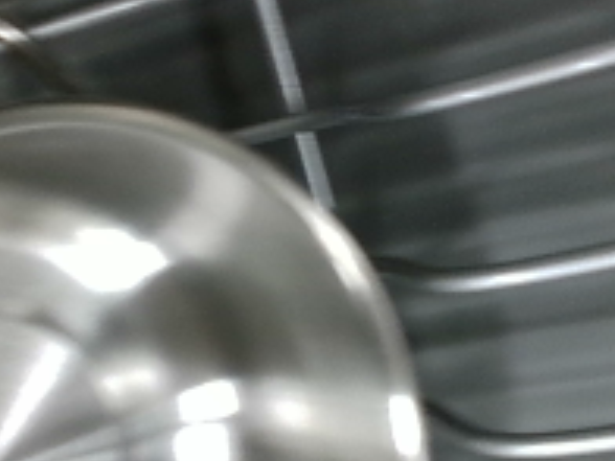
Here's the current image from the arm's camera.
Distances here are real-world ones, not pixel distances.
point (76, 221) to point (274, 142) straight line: 51mm.
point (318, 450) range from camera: 179mm.
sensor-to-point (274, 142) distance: 201mm.
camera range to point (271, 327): 176mm.
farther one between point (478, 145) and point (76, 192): Point (478, 145).
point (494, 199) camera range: 207mm.
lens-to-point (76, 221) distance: 166mm.
